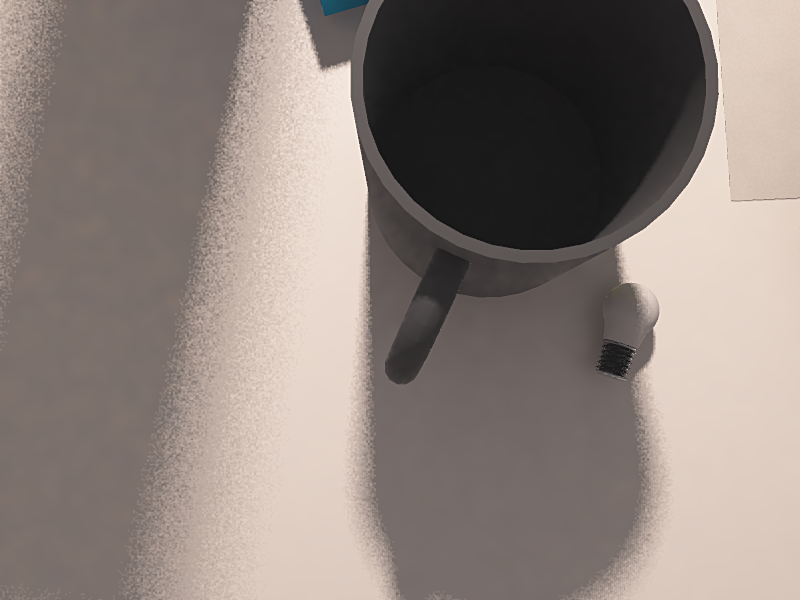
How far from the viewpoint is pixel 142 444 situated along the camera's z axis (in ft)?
0.990

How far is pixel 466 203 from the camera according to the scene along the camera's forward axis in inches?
11.97

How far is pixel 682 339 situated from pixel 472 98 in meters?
0.116

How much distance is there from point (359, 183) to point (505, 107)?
2.37 inches

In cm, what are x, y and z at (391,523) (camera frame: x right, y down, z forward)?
(-0.3, 8.0, 30.0)

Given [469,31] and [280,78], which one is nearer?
[469,31]

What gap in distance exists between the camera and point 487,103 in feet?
1.006

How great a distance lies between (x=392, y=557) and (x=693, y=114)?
182 millimetres

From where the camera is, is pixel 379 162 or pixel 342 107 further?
pixel 342 107

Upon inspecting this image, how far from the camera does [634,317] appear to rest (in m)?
0.286

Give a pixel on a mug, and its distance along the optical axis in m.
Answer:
(522, 138), 0.306 m

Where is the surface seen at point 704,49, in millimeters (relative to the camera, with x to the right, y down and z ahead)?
(73, -60, 200)

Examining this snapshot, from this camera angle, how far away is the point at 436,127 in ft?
1.004

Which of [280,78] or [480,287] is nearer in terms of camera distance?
[480,287]

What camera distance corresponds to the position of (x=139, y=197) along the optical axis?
1.011ft

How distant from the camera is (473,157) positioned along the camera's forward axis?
305mm

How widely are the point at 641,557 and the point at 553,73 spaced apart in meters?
0.175

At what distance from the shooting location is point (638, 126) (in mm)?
256
